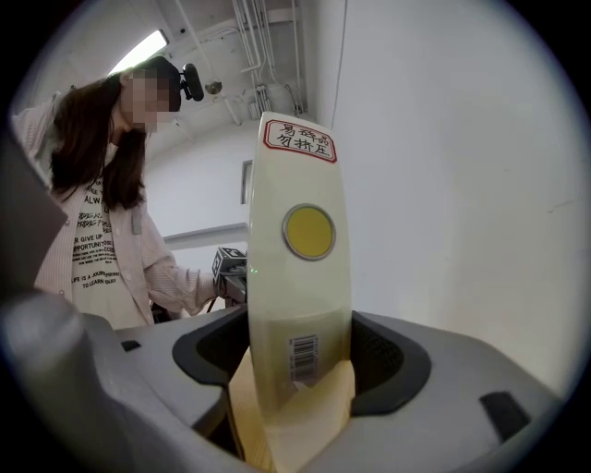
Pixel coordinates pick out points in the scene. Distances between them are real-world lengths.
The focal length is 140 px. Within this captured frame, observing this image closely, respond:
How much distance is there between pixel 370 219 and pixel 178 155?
8.425 ft

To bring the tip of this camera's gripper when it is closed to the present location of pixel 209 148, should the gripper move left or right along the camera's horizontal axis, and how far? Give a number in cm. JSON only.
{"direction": "left", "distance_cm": 114.5}

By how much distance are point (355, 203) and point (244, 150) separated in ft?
4.585

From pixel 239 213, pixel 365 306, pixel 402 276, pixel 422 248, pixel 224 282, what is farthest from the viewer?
pixel 239 213

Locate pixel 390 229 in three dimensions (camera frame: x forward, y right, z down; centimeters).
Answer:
(52.7, 40.0, -3.1)

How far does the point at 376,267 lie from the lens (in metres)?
0.655

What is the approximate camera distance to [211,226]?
4.231 ft

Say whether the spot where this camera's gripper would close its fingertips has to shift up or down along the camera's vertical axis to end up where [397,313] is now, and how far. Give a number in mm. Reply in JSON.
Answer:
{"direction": "down", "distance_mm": 273}

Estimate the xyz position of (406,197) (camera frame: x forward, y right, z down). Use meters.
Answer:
(0.407, 0.391, -0.140)

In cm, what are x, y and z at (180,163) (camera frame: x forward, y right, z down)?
(150.5, -163.8, -104.8)

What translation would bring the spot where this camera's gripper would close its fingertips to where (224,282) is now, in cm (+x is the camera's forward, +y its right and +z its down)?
(17.9, -15.3, 4.9)

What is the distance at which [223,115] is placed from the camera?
4.527 feet

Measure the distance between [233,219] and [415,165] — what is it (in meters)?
1.366

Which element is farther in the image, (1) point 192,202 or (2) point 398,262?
(1) point 192,202

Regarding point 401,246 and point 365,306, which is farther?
point 365,306

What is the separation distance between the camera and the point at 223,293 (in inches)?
11.46

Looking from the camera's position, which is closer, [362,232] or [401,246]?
[401,246]

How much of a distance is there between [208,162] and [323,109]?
1451mm

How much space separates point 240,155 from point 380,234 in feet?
5.301

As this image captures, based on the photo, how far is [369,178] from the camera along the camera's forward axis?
63.8cm

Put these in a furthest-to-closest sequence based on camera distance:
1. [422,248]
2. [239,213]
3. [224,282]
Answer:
[239,213], [422,248], [224,282]

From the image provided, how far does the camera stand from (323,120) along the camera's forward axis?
3.841 feet

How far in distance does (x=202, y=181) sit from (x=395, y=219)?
185.2 cm

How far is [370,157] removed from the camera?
1.928 ft

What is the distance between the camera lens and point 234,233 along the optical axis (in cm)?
132.2

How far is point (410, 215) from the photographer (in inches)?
15.85

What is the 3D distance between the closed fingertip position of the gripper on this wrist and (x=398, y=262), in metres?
0.564
